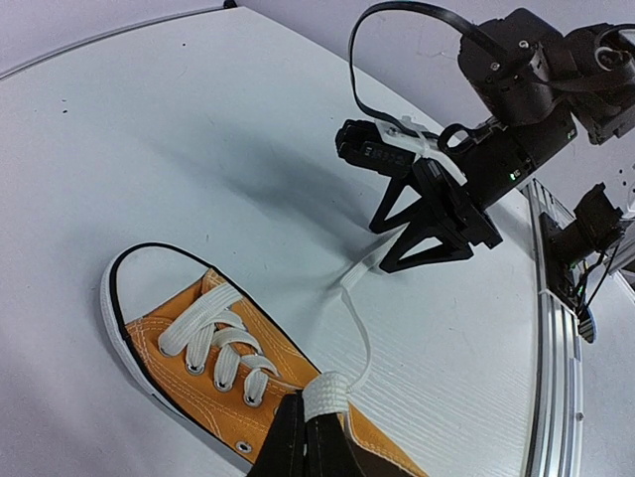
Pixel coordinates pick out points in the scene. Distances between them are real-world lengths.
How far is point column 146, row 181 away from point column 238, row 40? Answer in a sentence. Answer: Point column 146, row 181 and point column 238, row 40 are 13.5 inches apart.
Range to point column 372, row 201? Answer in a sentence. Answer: Point column 372, row 201 appears at a camera distance of 14.2 inches.
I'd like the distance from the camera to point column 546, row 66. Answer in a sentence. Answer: The camera is separated from point column 546, row 66 by 6.1 inches.
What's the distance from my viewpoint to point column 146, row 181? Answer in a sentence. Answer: From where the picture was taken, point column 146, row 181 is about 10.3 inches away.
